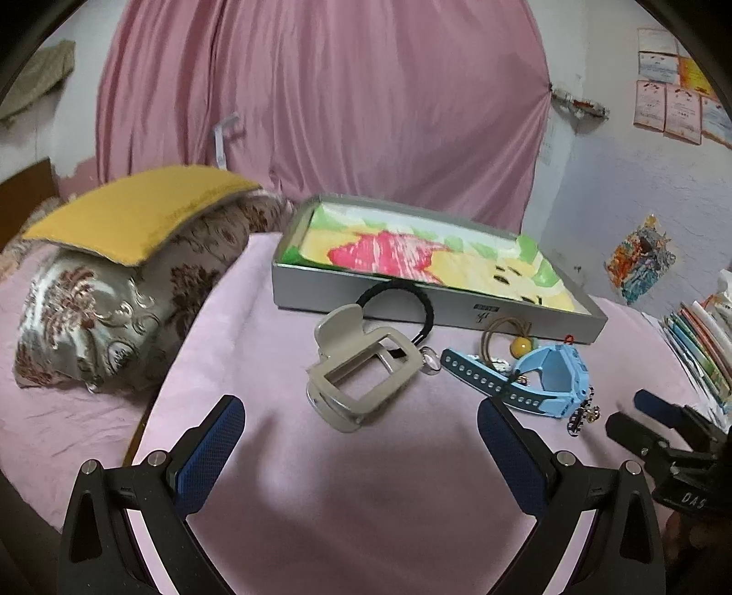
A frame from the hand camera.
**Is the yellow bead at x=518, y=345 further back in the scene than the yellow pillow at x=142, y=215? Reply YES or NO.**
NO.

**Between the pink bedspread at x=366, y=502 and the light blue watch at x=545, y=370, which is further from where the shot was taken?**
The light blue watch.

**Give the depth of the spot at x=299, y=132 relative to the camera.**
1.039 metres.

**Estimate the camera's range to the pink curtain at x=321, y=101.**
0.950 metres.

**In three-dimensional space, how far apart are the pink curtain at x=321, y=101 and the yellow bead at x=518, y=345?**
1.261 metres.

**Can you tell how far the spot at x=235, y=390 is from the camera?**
0.147 metres.

